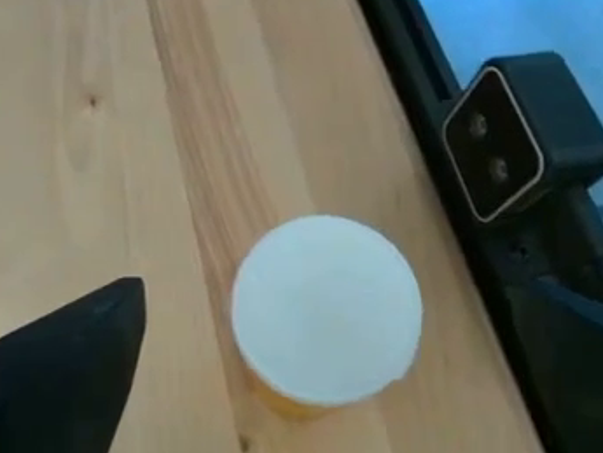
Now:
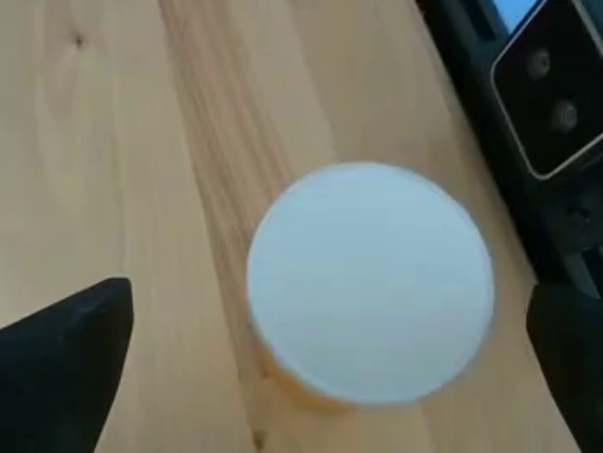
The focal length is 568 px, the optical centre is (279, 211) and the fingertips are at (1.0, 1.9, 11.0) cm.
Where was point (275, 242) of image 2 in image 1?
[255, 279]
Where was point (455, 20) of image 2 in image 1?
[416, 81]
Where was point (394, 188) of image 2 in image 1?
[346, 236]
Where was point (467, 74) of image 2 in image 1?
[426, 128]
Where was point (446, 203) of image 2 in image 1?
[387, 249]
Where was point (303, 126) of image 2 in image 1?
[284, 175]
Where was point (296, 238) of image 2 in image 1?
[271, 280]
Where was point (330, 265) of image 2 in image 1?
[297, 300]
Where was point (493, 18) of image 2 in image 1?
[449, 80]
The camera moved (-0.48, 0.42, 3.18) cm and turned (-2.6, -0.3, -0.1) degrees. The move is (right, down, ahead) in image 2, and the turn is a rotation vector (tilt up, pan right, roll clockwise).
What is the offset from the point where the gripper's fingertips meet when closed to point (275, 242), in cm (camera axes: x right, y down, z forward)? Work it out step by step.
Match in image 1: (255, 279)
Lens distortion: small
Without the rotation = (255, 279) rotated by (2.6, 0.3, 0.1) degrees = (258, 253)
Disparity in x = 258 - 275 = -17 px
Pixels from centre = 258 - 279 = -21 px
Depth = (focal length * move right - pixels from centre * move ahead) / disparity = (568 * (-0.48) - (-21) * 3.18) / (-17) = (-272.64 - (-66.78)) / (-17) = -205.86 / (-17) = 12.1 cm
Right of the camera = (x - centre x) * depth / focal length = (275 - 279) * 12.1 / 568 = -0.1 cm
Down from the camera = (y - centre y) * depth / focal length = (242 - 211) * 12.1 / 568 = 0.7 cm
From the fingertips = (right, down, depth) - fingertips = (-0.1, 0.7, 12.1) - (1.0, 1.9, 11.0) = (-1.1, -1.2, 1.1) cm
Would closing now pinch that exact spot? no
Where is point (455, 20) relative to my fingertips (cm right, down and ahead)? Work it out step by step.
Match in image 1: (416, 81)
Lens distortion: small
Without the rotation = (416, 81) rotated by (2.6, 0.3, 0.1) degrees = (421, 54)
Disparity in x = 421 - 455 = -34 px
Pixels from centre = 421 - 279 = 142 px
Depth = (focal length * move right - pixels from centre * move ahead) / disparity = (568 * (-0.48) - 142 * 3.18) / (-34) = (-272.64 - 451.56) / (-34) = -724.2 / (-34) = 21.3 cm
Right of the camera = (x - centre x) * depth / focal length = (455 - 279) * 21.3 / 568 = 6.6 cm
Down from the camera = (y - centre y) * depth / focal length = (20 - 211) * 21.3 / 568 = -7.2 cm
From the fingertips = (right, down, depth) - fingertips = (6.6, -7.2, 21.3) - (1.0, 1.9, 11.0) = (5.6, -9.1, 10.3) cm
Would closing now pinch that exact spot? no
